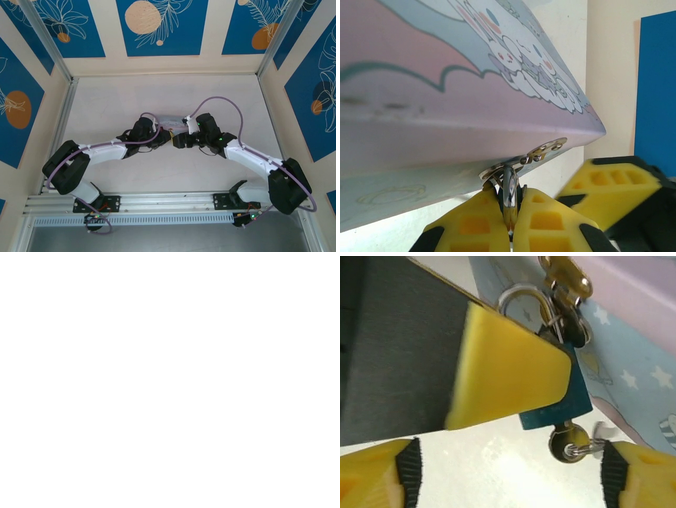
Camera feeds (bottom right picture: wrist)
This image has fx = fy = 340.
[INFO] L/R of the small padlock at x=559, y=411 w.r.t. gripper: right
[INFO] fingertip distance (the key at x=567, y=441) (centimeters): 3.0
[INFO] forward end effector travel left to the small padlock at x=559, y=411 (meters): 0.021
